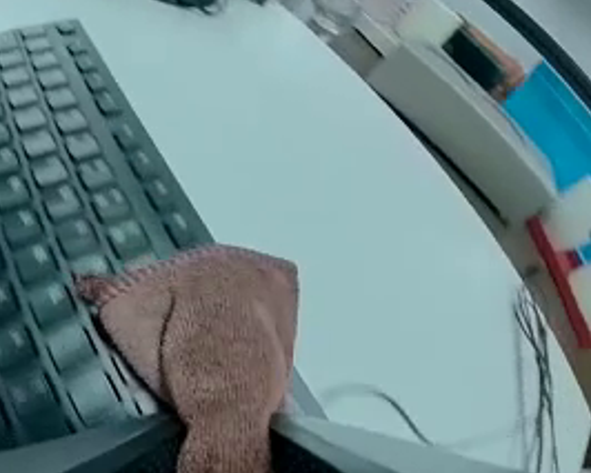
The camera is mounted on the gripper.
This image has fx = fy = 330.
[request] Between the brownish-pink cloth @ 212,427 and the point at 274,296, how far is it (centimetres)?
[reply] It comes to 5.1 centimetres.
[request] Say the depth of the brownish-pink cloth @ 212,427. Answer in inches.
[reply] The depth is 3.4 inches.
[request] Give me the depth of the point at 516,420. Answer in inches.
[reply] Around 8.8 inches.
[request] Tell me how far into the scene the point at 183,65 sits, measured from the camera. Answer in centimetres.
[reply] The camera is 23.7 centimetres from the point at 183,65.
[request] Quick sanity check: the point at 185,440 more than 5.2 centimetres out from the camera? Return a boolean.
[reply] true
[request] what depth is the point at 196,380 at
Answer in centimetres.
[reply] It's 9.6 centimetres away.
